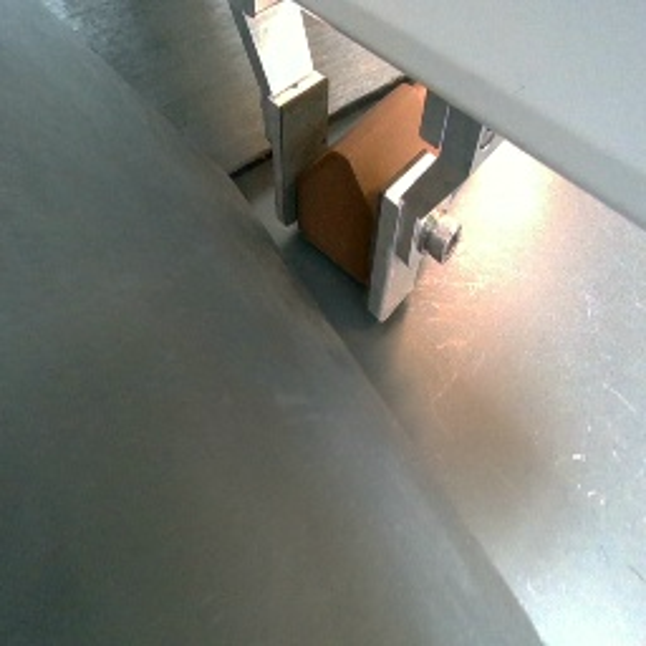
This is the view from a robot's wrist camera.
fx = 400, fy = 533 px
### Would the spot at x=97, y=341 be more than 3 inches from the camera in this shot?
Nope.

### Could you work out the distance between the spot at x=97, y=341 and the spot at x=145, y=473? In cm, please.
About 1.6 centimetres.

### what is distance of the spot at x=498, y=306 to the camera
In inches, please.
About 5.7 inches.

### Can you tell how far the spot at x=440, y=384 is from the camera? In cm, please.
About 12.9 centimetres.

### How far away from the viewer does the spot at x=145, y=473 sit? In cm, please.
About 4.5 centimetres.

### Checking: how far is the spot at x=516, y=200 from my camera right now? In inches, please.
About 6.7 inches.

